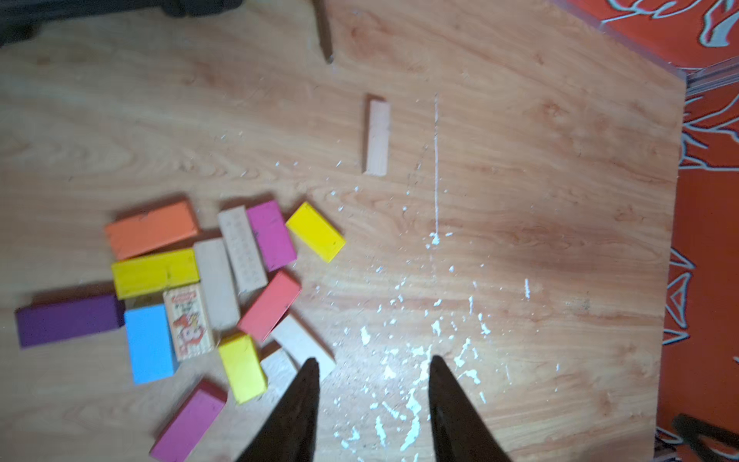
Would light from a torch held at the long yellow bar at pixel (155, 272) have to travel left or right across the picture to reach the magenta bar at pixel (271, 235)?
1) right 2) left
1
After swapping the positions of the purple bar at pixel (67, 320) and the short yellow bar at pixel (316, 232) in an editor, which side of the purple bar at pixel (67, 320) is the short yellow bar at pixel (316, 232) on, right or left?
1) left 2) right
1
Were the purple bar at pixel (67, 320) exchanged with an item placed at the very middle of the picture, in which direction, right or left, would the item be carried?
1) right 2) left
2
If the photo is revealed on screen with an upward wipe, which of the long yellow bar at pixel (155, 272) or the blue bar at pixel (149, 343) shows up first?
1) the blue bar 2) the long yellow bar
1
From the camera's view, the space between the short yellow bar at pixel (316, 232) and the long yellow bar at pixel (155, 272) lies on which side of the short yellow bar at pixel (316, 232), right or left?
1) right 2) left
2
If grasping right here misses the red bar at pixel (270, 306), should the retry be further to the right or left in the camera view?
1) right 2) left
2
